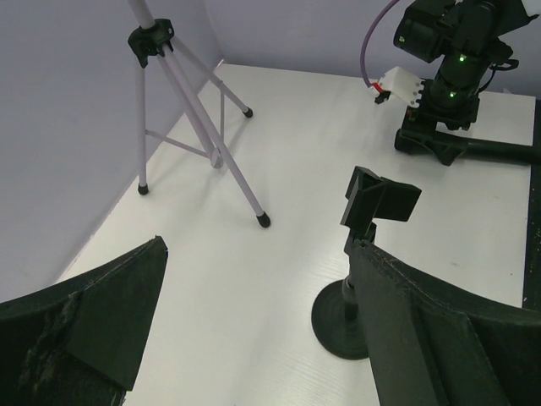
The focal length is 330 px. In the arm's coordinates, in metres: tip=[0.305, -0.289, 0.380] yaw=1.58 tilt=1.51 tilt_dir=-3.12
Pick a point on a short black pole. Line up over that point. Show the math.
Short black pole: pixel (376, 199)
Going straight down, the gripper lands at: (321, 378)
Offset right in the picture ≈ 0.062 m
Offset up in the picture ≈ 0.049 m
Picture right, in the arm's axes = (cos(yaw), sin(yaw)) = (cos(1.58), sin(1.58)) = (-0.009, 1.000)
Picture up, in the arm's axes = (-sin(yaw), cos(yaw)) = (-1.000, -0.009)
Move = offset right × picture right + offset up × picture up = 0.062 × (-0.009, 1.000) + 0.049 × (-1.000, -0.009) = (-0.050, 0.062) m
Goal = tip + move = (0.305, -0.289) + (-0.050, 0.062) = (0.255, -0.227) m
Distance to move = √((-0.050)² + 0.062²) = 0.080 m
Lined up before moving (within 0.02 m)? 0.080 ≥ 0.02, so no
